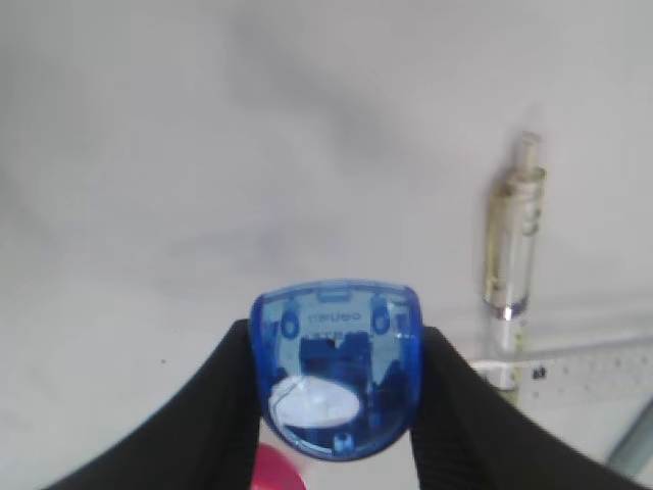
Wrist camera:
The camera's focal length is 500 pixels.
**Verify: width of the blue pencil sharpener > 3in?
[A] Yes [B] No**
[B] No

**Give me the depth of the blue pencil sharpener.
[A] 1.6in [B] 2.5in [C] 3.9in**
[C] 3.9in

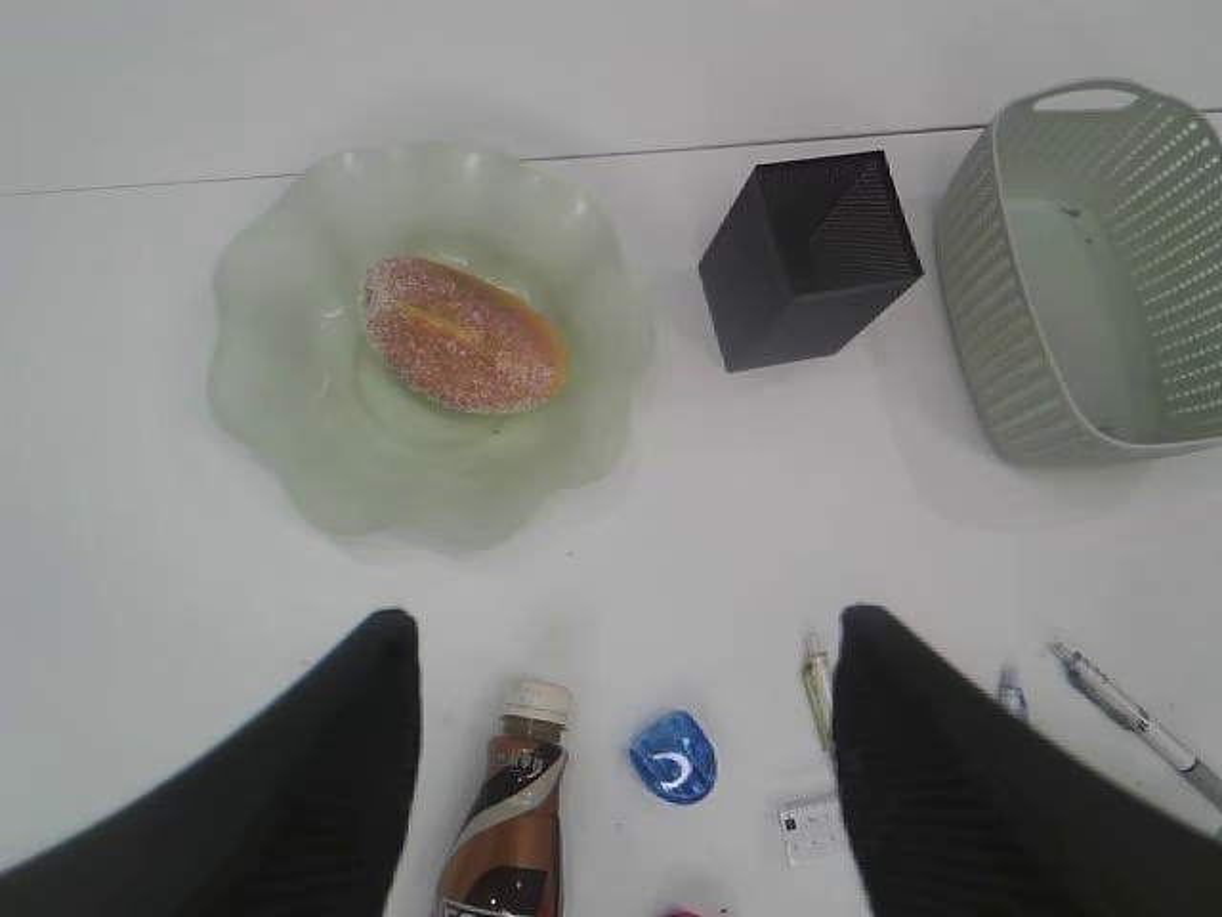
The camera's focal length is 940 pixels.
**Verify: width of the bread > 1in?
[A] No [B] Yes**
[B] Yes

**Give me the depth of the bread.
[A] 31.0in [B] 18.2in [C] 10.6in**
[B] 18.2in

